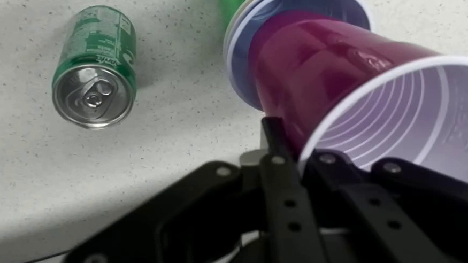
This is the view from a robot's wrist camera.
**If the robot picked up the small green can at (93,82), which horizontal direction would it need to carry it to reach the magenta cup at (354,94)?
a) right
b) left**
a

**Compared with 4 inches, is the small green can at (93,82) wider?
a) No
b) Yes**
a

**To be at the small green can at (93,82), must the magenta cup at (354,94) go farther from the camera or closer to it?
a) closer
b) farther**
b

